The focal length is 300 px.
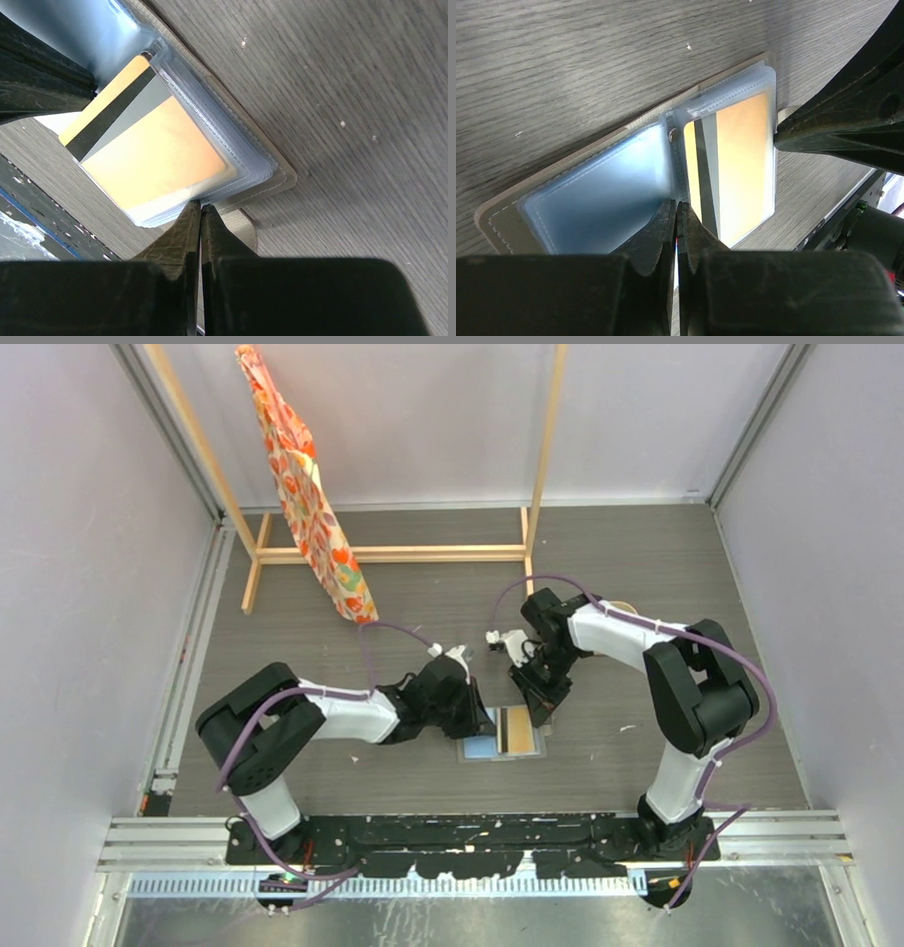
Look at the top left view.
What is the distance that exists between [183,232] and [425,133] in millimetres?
86

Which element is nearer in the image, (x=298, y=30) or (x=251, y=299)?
(x=251, y=299)

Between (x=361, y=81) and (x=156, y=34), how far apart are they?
7.4 centimetres

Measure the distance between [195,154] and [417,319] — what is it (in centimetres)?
10.2

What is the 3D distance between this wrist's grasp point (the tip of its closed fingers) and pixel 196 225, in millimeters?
38

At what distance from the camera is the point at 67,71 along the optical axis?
11.5 centimetres

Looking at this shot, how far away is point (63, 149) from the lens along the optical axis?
0.188 meters

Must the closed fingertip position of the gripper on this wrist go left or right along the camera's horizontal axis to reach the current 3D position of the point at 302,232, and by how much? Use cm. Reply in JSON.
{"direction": "right", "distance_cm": 5.1}

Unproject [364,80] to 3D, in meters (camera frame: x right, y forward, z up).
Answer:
(0.044, 0.098, 0.028)

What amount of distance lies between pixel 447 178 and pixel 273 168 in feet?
0.199

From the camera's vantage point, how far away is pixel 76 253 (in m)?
0.298

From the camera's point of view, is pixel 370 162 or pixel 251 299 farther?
pixel 370 162

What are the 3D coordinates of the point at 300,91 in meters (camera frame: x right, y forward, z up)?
(0.027, 0.108, 0.027)

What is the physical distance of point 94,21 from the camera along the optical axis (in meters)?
0.116

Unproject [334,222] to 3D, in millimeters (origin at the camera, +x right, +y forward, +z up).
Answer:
(51, 142, -25)

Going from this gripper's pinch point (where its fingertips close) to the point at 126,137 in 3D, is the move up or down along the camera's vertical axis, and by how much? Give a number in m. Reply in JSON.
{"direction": "up", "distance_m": 0.034}

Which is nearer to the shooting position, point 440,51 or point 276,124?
point 440,51

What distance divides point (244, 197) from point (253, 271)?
116 millimetres

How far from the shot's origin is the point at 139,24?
0.112m

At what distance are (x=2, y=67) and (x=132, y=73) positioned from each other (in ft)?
0.136

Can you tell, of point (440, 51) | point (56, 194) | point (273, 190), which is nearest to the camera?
point (440, 51)

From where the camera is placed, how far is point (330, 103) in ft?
0.351

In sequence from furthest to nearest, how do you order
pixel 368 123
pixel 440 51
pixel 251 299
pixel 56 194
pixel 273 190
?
pixel 56 194 → pixel 273 190 → pixel 368 123 → pixel 440 51 → pixel 251 299

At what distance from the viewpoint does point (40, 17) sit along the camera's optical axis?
0.122 m

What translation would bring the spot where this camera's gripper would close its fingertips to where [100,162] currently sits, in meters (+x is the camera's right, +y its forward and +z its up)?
(-0.050, 0.001, 0.023)

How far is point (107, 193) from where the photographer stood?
165 millimetres

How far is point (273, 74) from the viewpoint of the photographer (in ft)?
0.352
